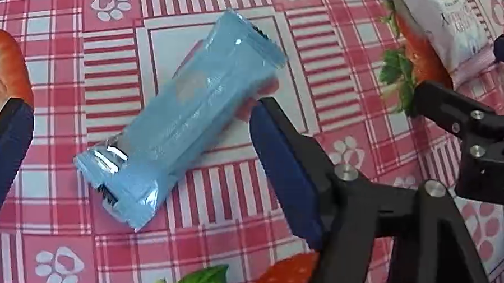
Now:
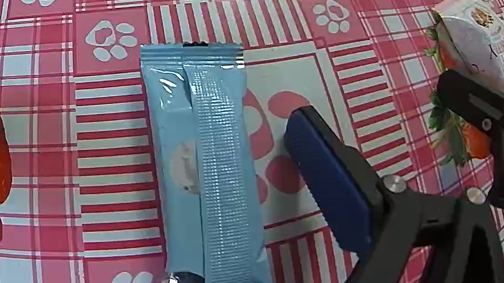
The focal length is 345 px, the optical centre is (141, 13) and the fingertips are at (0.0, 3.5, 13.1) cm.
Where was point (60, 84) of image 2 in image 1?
[72, 38]
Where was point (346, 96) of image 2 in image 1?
[299, 50]
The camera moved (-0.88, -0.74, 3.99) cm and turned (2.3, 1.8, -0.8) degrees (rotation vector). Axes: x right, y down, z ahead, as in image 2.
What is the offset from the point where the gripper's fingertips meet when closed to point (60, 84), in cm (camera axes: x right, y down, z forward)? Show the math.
Match in image 1: (72, 38)
Lens distortion: small
Without the rotation = (72, 38) rotated by (-2.3, -1.8, 0.8) degrees = (60, 51)
Disparity in y = 51 - 84 = -33 px
Pixels from centre = 51 - 13 = 38 px
Depth = (focal length * move down - pixels from centre * move ahead) / disparity = (345 * (-0.74) - 38 * 3.99) / (-33) = (-255.3 - 151.62) / (-33) = -406.92 / (-33) = 12.3 cm
Right of the camera = (x - centre x) * depth / focal length = (60 - 141) * 12.3 / 345 = -2.9 cm
Down from the camera = (y - centre y) * depth / focal length = (84 - 13) * 12.3 / 345 = 2.5 cm
From the fingertips = (right, down, depth) - fingertips = (-2.9, 2.5, 12.3) - (0.0, 3.5, 13.1) = (-2.9, -1.0, -0.8) cm
Between the fingers? maybe
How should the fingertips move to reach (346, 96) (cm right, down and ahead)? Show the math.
Match in image 1: (299, 50)
Lens distortion: too large to triangulate
Depth by eye ~ 11.4 cm
Right of the camera ~ 8.0 cm
Down from the camera ~ 3.2 cm
From the fingertips = (right, down, depth) - fingertips = (8.0, 3.2, 11.4) - (0.0, 3.5, 13.1) = (8.0, -0.3, -1.7) cm
Between the fingers? no
